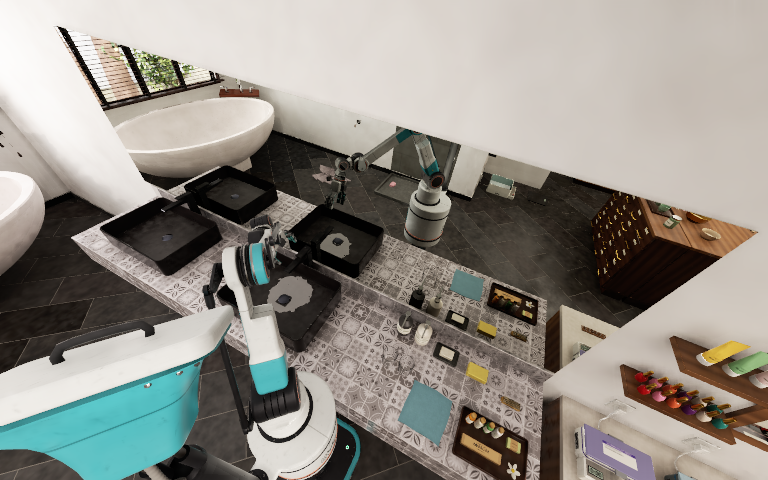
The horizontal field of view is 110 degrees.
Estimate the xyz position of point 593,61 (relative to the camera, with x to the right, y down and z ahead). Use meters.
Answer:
(0.487, -0.415, 0.632)

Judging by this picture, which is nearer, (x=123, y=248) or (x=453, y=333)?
(x=453, y=333)

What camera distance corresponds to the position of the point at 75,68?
1596mm

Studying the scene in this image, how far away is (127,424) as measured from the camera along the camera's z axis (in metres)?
0.322

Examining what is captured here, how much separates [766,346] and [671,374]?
294 mm

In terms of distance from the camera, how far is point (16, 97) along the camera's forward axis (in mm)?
2232

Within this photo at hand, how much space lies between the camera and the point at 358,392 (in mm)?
1290

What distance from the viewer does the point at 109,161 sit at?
7.155 feet

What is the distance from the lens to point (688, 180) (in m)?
0.685

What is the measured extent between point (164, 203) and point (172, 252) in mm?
480

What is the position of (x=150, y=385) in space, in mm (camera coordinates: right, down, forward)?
(-250, 156, 291)

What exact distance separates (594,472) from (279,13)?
2.123 meters

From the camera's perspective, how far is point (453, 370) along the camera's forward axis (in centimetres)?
140.9

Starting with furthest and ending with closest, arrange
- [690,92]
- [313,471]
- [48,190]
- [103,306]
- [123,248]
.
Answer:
[48,190] > [103,306] > [123,248] > [313,471] > [690,92]

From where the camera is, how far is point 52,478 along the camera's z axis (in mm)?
1554

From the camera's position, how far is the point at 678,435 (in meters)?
1.230

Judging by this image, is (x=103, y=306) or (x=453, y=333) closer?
(x=453, y=333)

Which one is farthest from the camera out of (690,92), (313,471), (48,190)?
(48,190)

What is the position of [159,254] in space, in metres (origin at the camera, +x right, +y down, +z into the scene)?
(-1.410, 0.091, 1.708)

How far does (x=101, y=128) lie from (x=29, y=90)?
78.4 cm

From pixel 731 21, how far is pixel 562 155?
1.136ft

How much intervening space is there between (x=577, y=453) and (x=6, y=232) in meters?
3.843

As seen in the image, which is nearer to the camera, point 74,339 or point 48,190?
point 74,339
